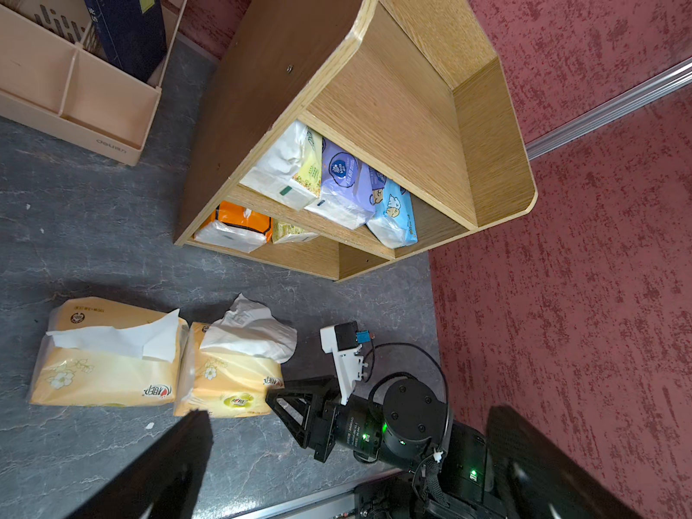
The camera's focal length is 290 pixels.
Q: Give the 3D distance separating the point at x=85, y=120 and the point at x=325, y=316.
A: 0.467 metres
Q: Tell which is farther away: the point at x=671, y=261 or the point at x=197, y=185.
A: the point at x=671, y=261
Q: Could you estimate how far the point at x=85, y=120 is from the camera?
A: 0.395 metres
